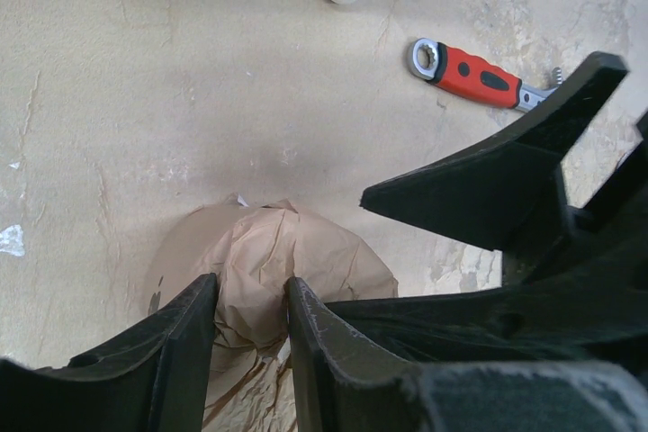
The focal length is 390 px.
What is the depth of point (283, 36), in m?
0.277
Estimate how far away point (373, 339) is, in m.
0.130
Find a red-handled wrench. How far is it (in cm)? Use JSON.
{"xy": [455, 71], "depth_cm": 33.1}
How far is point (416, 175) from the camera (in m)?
0.200
